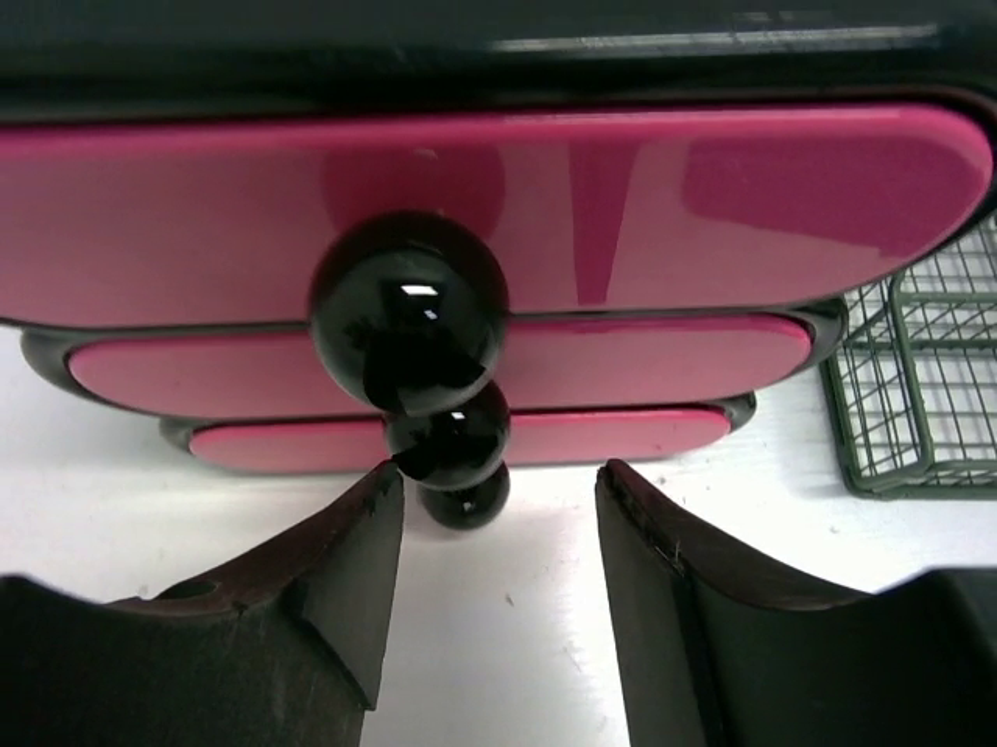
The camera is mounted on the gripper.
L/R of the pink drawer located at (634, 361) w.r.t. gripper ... right
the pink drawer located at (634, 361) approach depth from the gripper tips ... 1.9 centimeters
